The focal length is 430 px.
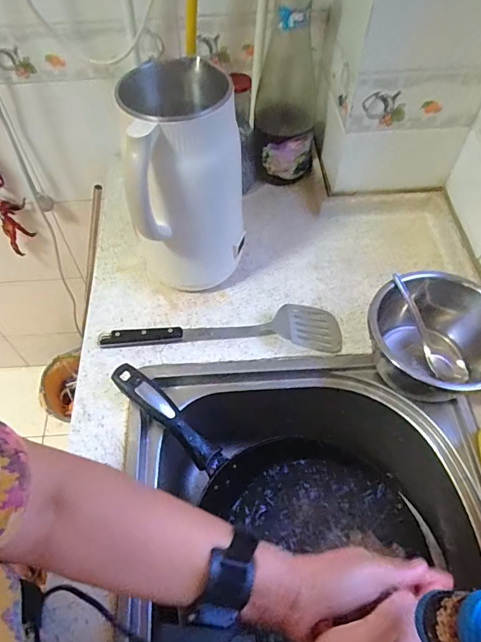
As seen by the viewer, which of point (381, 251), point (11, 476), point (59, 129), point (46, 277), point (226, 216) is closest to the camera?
point (11, 476)

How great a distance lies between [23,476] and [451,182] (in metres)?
0.740

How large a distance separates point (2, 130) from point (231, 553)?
2.768 ft

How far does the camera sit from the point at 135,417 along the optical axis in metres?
0.551

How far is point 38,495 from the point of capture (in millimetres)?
291

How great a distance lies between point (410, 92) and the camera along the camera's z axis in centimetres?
64.2

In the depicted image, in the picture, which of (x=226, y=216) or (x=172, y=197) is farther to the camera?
(x=226, y=216)

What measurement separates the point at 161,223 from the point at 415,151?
42.9cm

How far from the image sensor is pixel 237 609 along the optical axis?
30.4cm

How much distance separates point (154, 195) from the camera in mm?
518

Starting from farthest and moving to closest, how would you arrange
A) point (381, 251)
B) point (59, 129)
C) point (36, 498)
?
1. point (59, 129)
2. point (381, 251)
3. point (36, 498)

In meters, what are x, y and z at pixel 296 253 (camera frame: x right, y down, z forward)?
(0.092, -0.110, 0.740)

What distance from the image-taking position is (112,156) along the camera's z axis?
2.892 feet

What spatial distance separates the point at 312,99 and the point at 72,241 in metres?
0.612

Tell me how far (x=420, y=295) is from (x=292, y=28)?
0.415 metres

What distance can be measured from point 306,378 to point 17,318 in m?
1.011

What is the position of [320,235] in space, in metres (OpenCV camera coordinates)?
(0.135, -0.142, 0.758)

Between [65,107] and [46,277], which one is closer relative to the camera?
[65,107]

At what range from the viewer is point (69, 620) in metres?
0.426

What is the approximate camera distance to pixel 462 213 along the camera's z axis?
71.2 centimetres

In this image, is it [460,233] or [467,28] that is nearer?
[467,28]

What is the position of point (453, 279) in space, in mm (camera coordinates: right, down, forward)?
(275, -51, 574)

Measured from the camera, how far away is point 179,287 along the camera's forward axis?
2.182 ft
